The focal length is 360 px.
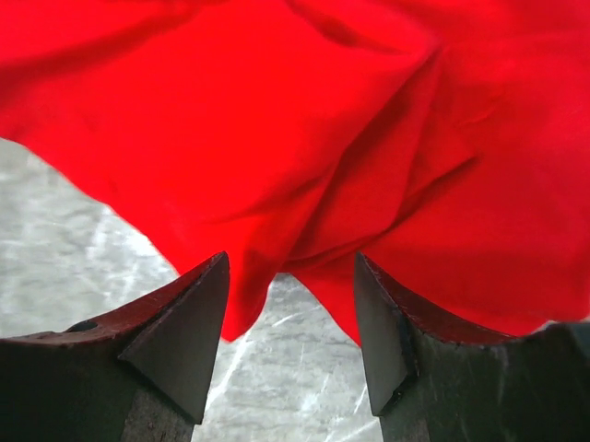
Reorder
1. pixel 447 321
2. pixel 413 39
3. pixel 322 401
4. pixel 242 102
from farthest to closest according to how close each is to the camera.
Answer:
1. pixel 322 401
2. pixel 242 102
3. pixel 413 39
4. pixel 447 321

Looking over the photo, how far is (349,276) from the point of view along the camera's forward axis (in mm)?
191

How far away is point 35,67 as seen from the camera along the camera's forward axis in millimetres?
193

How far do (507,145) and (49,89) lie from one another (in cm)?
24.2

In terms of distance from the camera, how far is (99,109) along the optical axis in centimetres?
19.7

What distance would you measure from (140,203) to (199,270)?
99 mm

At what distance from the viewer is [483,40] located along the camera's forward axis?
0.164 metres

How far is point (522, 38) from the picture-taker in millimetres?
162

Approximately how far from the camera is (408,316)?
8.3cm

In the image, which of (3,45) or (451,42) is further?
(3,45)

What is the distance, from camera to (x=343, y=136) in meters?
0.168

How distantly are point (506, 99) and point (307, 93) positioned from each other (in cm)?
9.3

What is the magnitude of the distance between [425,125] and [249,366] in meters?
0.168

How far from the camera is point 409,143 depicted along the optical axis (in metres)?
0.172

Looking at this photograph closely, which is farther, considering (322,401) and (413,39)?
(322,401)

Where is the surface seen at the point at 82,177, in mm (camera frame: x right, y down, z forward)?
(-127, -25, 206)

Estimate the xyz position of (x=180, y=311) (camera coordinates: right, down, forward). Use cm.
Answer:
(-3.1, 2.3, 9.2)

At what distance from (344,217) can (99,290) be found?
0.159 m

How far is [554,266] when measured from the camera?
17.4cm

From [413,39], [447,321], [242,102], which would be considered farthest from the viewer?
[242,102]

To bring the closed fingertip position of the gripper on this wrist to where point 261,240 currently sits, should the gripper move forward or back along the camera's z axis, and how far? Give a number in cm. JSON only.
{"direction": "forward", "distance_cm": 2.9}

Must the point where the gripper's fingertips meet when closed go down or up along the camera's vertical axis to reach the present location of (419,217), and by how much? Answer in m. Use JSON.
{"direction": "up", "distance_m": 0.020}

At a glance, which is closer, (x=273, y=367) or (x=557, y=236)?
(x=557, y=236)

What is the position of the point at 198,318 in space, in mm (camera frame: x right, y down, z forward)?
(-31, 29, 107)

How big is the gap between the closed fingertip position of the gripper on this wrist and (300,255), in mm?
37

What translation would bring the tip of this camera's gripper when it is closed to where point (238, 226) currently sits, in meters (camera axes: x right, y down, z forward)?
(-0.028, -0.015, 0.035)

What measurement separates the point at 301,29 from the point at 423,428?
6.64 inches
